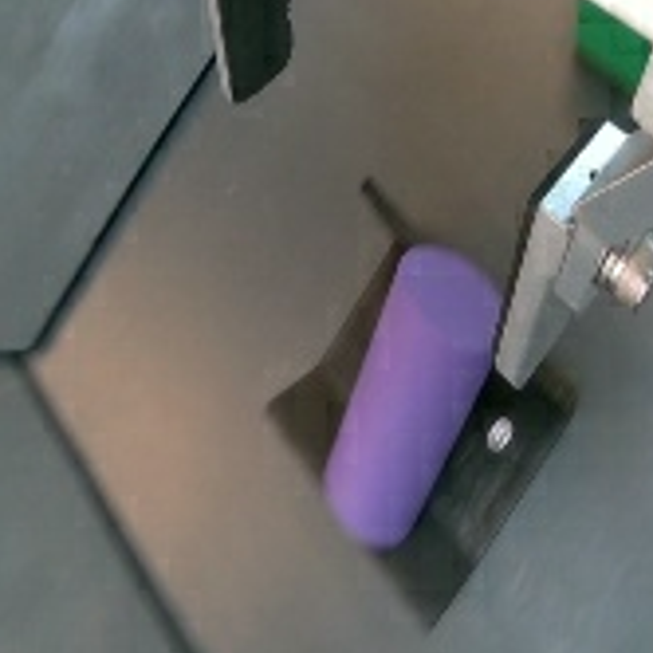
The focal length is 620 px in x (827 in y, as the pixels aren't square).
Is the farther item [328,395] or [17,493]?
[17,493]

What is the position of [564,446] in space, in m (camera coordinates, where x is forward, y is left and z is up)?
(0.311, -0.122, -0.046)

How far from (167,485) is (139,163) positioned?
16.4cm

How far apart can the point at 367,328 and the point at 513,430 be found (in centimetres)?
9.0

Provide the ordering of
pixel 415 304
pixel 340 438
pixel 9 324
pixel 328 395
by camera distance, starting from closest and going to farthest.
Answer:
pixel 415 304 < pixel 340 438 < pixel 328 395 < pixel 9 324

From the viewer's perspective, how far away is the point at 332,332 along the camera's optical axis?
0.365 metres

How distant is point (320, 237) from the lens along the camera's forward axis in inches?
14.79

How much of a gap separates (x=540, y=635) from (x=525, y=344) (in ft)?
0.725

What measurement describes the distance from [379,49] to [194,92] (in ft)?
0.433

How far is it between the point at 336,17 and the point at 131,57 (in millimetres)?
136

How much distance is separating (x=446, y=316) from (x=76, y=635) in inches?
10.17

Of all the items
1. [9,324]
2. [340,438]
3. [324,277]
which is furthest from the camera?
[9,324]

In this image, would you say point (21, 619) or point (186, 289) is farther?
point (186, 289)

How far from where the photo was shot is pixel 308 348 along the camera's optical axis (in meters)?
0.369

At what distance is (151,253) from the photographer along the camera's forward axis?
1.372ft

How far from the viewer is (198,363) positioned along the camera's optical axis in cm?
39.4

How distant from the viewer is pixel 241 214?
39.8cm

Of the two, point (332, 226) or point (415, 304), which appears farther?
point (332, 226)

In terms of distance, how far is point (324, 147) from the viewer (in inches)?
15.07

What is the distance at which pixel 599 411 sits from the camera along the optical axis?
30.7 cm

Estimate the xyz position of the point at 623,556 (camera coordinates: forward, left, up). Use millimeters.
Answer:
(295, -145, -84)

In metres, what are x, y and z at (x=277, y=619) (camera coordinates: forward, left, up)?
(0.353, 0.028, -0.125)

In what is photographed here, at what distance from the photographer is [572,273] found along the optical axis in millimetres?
109
